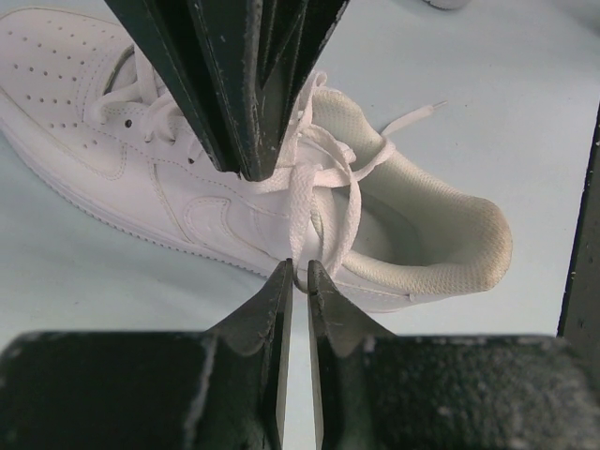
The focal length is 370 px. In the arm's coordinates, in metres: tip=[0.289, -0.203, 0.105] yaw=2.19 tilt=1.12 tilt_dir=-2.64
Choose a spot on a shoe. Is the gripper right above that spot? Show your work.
Shoe: at (90, 117)
Going straight down, the gripper lands at: (266, 287)
Gap right in the picture ≈ -0.093 m
Gap up in the picture ≈ 0.073 m
Picture right, in the arm's axes = (cos(yaw), sin(yaw)) = (cos(2.19), sin(2.19)) = (-0.580, 0.814)
Picture up, in the arm's axes = (-sin(yaw), cos(yaw)) = (-0.814, -0.580)
Move = gap right × picture right + gap up × picture up = -0.093 × (-0.580, 0.814) + 0.073 × (-0.814, -0.580) = (-0.005, -0.118) m
New position = tip + move = (0.289, -0.203) + (-0.005, -0.118) = (0.284, -0.321) m
Distance to move = √((-0.005)² + (-0.118)²) = 0.118 m
Lined up (within 0.02 m)? 0.118 ≥ 0.02, so no
